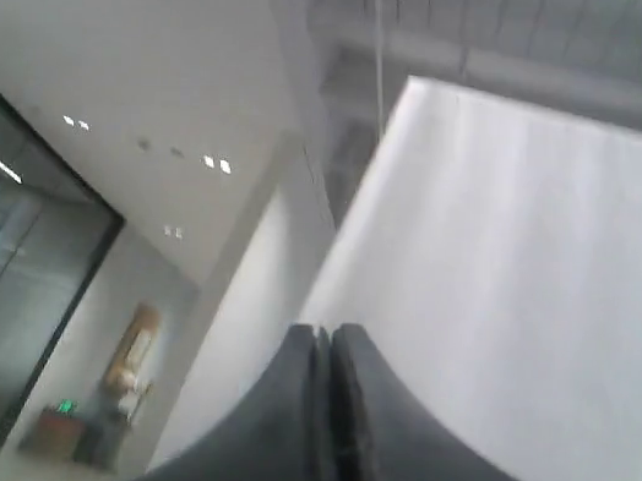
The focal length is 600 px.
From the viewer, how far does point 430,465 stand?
69 mm

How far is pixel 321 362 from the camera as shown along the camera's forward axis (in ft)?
0.33

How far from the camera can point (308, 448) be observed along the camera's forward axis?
0.07m

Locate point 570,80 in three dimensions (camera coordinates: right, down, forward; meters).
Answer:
(0.923, -0.594, 2.222)

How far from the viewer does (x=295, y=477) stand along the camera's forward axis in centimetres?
6.4

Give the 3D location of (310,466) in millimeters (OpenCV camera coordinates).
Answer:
(-1, 25, 68)

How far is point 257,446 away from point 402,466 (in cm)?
1.7

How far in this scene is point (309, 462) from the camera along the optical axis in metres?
0.07

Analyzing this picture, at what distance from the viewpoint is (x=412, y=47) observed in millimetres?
2385

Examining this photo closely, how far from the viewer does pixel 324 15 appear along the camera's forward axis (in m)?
2.45

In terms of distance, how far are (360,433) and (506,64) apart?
7.991ft

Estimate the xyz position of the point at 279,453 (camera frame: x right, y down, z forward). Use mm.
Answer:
(-5, 25, 70)

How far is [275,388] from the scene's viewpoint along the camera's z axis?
8.8cm

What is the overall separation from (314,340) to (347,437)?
0.076 ft

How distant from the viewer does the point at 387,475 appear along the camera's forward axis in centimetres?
6.6

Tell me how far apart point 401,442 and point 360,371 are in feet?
0.07
